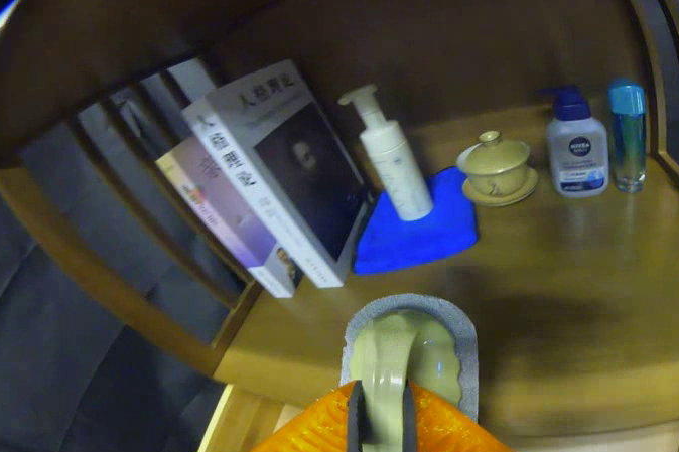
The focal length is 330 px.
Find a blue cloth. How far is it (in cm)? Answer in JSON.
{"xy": [402, 245], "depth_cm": 34.8}
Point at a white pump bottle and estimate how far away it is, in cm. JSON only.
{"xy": [384, 142], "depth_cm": 31.8}
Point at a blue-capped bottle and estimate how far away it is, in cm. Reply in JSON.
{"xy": [626, 92], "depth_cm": 20.4}
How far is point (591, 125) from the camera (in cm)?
25.0
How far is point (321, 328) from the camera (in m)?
0.33
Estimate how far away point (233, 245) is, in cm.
32.9
